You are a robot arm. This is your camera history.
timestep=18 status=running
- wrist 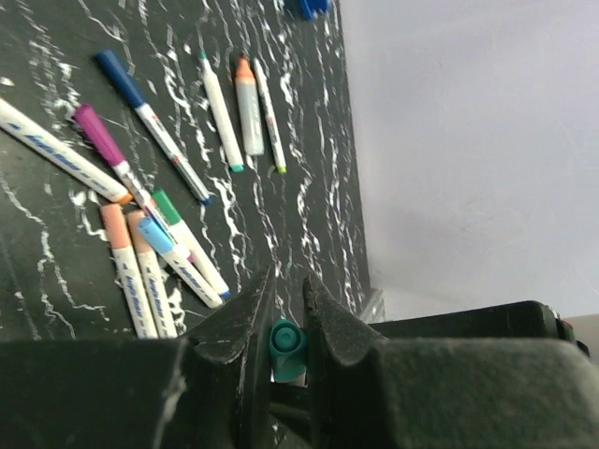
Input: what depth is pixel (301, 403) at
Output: 13.3 centimetres.
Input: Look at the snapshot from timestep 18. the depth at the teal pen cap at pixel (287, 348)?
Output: 11.4 centimetres.
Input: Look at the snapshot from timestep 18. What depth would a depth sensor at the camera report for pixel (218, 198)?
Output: 34.8 centimetres.
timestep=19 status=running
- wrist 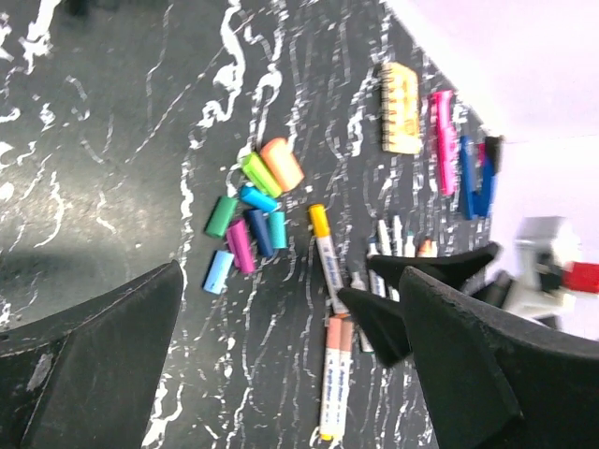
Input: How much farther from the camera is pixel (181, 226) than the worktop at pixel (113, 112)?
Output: 3.5 centimetres.
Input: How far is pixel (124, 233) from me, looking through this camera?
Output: 22.1 centimetres.
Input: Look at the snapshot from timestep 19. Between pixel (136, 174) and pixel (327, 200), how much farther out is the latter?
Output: 13.9 centimetres.
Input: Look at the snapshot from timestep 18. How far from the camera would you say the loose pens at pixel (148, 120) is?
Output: 26.8 centimetres.
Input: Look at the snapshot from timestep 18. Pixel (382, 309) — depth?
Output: 80.3 centimetres.
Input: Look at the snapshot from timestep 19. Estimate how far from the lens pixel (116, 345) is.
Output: 9.6 centimetres.
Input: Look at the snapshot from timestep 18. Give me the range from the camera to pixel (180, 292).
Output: 30.5 centimetres.
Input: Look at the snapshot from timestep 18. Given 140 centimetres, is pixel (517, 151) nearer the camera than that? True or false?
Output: True.
